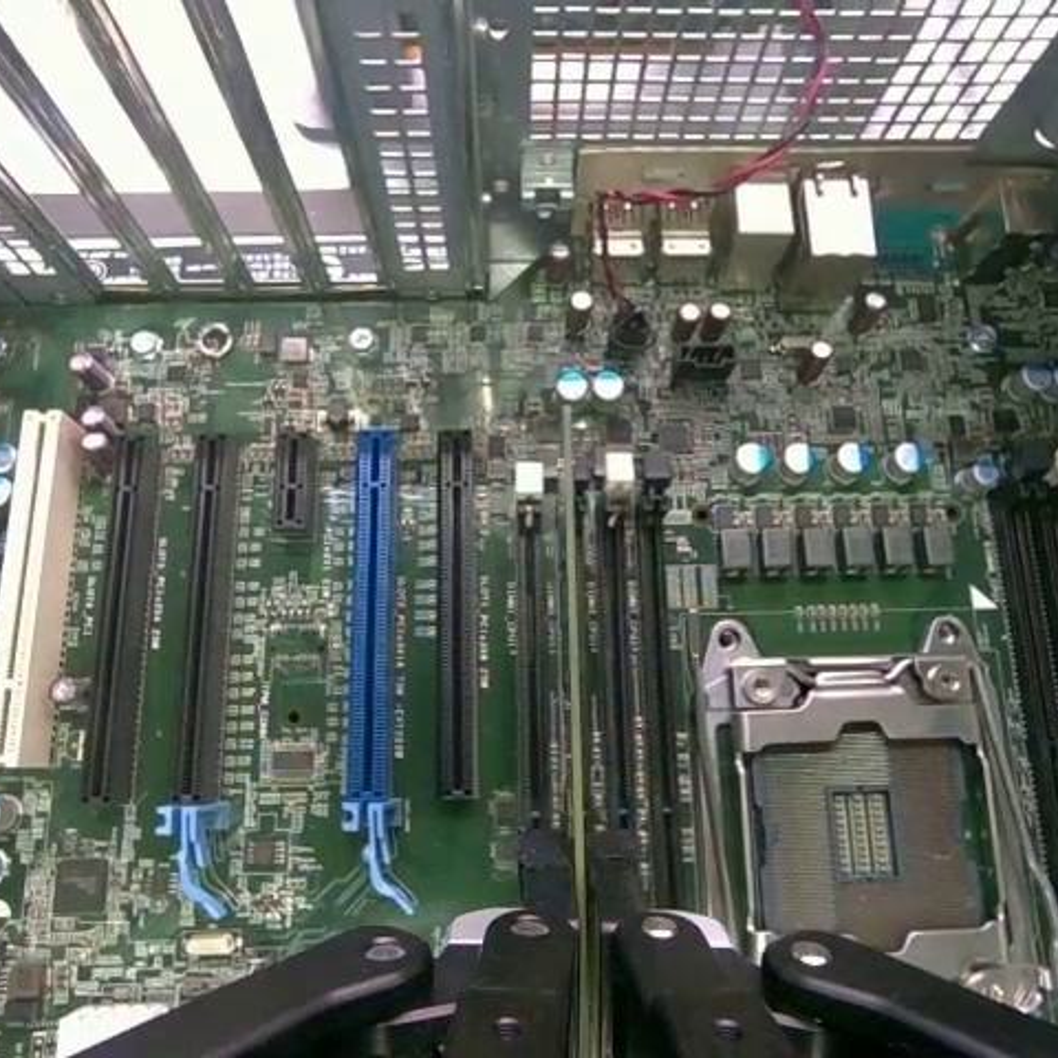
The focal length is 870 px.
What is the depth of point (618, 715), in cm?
21.1
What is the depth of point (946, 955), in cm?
19.5
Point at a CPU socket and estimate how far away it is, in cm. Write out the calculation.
Location: (860, 829)
Edges: (700, 810), (1019, 807)
Size in the image = sqrt((1019 - 700)^2 + (810 - 807)^2) = 319 px
Actual size ≈ 7.6 cm
Depth = focal length * actual size / size in the image = 870 * 7.6 / 319 = 20.7 cm
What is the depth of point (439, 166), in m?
0.19
